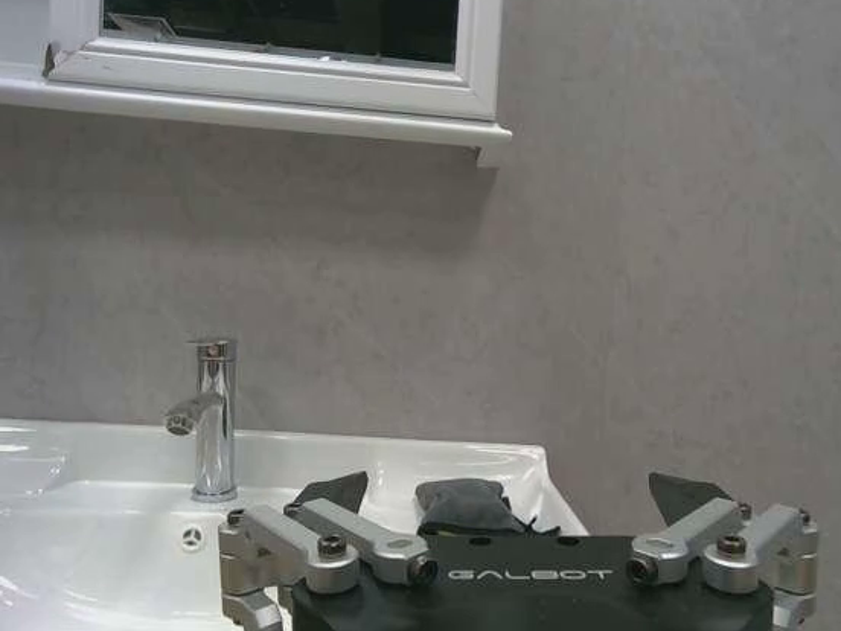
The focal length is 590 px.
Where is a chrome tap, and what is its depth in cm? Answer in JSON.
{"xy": [207, 407], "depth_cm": 63.0}
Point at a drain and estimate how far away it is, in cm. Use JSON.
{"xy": [191, 537], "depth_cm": 62.9}
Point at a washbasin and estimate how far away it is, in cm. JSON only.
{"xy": [110, 575], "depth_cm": 61.3}
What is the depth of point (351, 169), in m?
0.746
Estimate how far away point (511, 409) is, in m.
0.779
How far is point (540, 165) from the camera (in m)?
0.765
